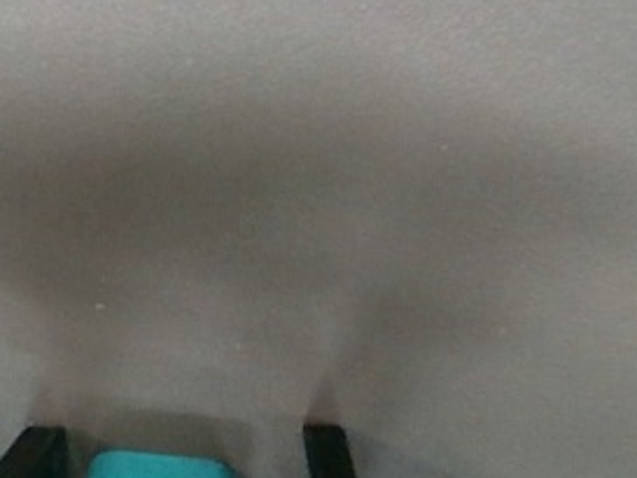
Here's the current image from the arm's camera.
1. Quick one: depth of the spot at pixel (176, 458)?
(A) 15.8 cm
(B) 7.8 cm
(C) 5.5 cm
(D) 11.1 cm
(A) 15.8 cm
2. How far is the spot at pixel (120, 430) away from the spot at pixel (521, 176)?
(A) 4.6 cm
(B) 7.9 cm
(B) 7.9 cm
3. I want to know how far the spot at pixel (120, 430) is from the camera.
(A) 7.7 cm
(B) 15.6 cm
(B) 15.6 cm
4. Depth reading at the spot at pixel (141, 381)?
(A) 15.2 cm
(B) 8.8 cm
(A) 15.2 cm
5. What's the camera's distance to the spot at pixel (521, 176)?
(A) 3.7 cm
(B) 29.4 cm
(C) 14.8 cm
(D) 7.4 cm
(C) 14.8 cm
6. Estimate how far from the lens the spot at pixel (306, 409) is.
(A) 15.8 cm
(B) 34.5 cm
(C) 23.3 cm
(A) 15.8 cm
7. Distance of the spot at pixel (250, 308) from the lens?
(A) 28.8 cm
(B) 105.7 cm
(C) 55.2 cm
(D) 15.0 cm
(D) 15.0 cm
